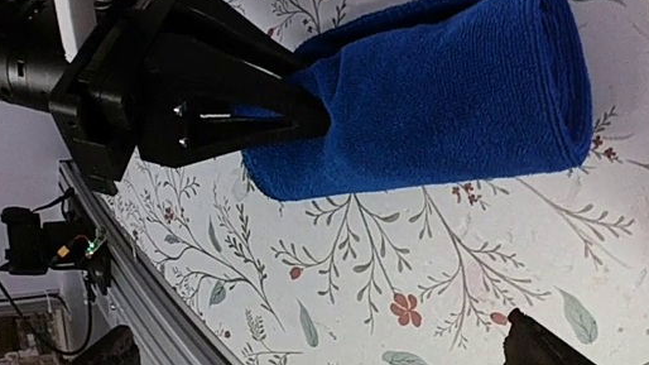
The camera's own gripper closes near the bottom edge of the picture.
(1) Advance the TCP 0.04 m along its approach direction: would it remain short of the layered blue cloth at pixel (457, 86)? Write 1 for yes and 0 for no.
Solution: 1
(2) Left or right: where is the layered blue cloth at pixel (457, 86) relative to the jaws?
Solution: Right
